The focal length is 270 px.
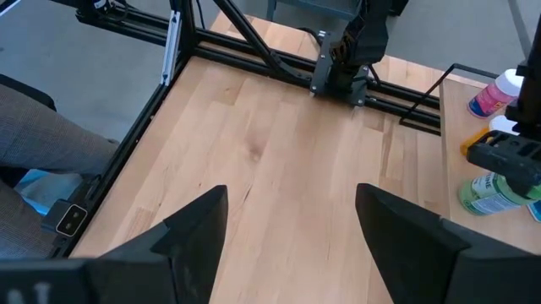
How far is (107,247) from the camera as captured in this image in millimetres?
435

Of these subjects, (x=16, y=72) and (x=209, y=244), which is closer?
(x=209, y=244)

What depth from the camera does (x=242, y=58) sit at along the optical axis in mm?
641

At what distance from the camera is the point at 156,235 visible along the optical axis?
66 millimetres

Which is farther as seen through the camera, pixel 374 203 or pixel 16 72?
pixel 16 72

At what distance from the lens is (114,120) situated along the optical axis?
130.3 cm

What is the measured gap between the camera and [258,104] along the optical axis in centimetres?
60.0

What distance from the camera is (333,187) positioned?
524 millimetres

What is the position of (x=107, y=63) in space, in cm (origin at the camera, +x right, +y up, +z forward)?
(-86.8, 48.1, 148.0)

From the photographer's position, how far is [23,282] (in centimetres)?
3.6

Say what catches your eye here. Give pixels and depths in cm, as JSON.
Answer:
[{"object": "bench", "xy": [279, 169], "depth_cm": 53.1}]

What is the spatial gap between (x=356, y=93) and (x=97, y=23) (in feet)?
2.109

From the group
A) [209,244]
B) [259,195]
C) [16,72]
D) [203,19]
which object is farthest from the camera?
[16,72]

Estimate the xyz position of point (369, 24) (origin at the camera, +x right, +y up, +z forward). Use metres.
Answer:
(0.177, 0.219, 0.464)

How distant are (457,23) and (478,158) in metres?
2.293

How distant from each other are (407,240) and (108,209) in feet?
1.655

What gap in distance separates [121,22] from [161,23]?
0.097 m

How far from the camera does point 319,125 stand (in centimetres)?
59.1
